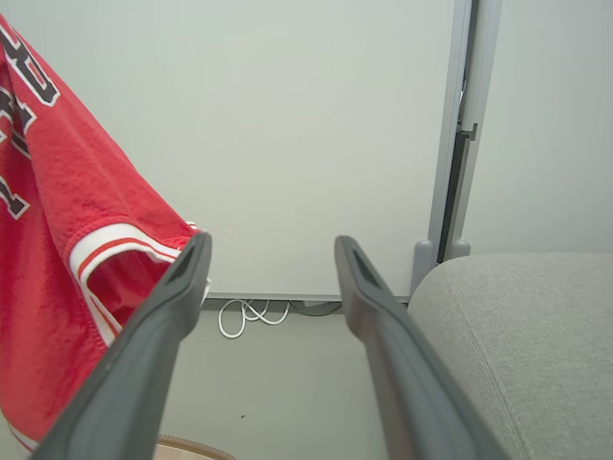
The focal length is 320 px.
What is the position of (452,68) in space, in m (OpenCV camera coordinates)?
(0.274, -0.306, 0.605)

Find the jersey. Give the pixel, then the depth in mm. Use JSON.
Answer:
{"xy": [29, 211], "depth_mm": 162}

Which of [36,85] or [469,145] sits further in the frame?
[469,145]

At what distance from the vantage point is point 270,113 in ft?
2.143

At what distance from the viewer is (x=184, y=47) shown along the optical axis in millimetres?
605

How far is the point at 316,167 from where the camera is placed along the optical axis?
69.7 centimetres

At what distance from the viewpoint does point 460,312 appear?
390 mm

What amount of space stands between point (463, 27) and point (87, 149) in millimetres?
665

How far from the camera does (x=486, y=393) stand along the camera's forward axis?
0.294 metres

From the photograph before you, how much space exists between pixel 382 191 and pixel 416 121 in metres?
0.158

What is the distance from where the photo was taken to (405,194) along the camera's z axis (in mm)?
714

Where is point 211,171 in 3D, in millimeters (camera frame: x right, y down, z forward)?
(-223, -137, 712)

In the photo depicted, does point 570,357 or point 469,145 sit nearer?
point 570,357

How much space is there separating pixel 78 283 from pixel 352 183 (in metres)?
0.604

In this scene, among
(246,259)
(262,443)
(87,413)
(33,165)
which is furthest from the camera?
(246,259)

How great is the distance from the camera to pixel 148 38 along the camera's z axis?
59.9 cm

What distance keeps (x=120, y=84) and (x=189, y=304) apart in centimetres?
75.3

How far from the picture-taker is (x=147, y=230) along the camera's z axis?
179mm
